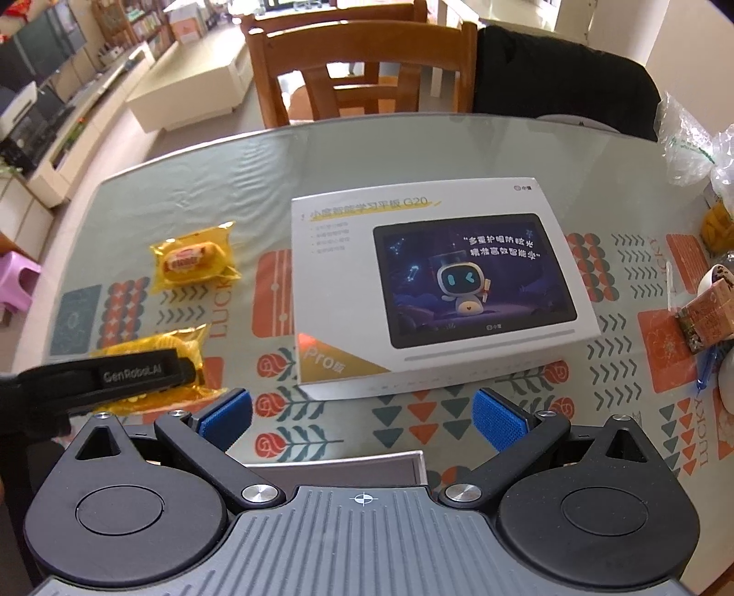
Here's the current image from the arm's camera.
| the spot at pixel (280,556) depth value | 4.1 centimetres |
| farther of the spot at pixel (359,392) and the spot at pixel (167,484) | The spot at pixel (359,392) |
| depth of the spot at pixel (414,555) | 4.2 centimetres |
| sensor-to-spot at pixel (485,93) distance | 49.9 centimetres |
| the spot at pixel (501,372) camera range | 28.9 centimetres |
| the spot at pixel (604,370) observed depth | 29.4 centimetres |
